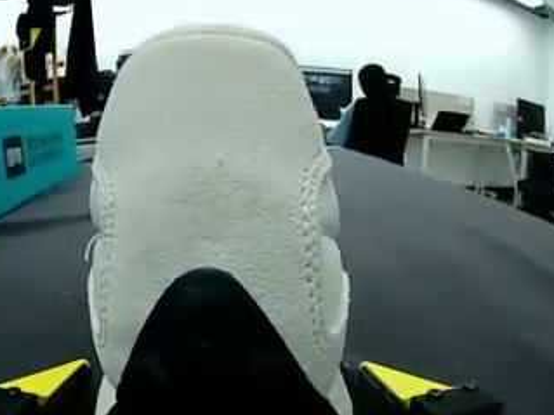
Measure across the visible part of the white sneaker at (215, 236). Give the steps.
Actual span: about 5.4 cm
Edges: (93, 242), (336, 231)
Apparent span = sqrt((336 - 93)^2 + (242 - 231)^2) = 243 px
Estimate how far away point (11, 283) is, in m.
0.23
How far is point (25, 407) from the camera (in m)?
0.06
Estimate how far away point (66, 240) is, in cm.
31.0
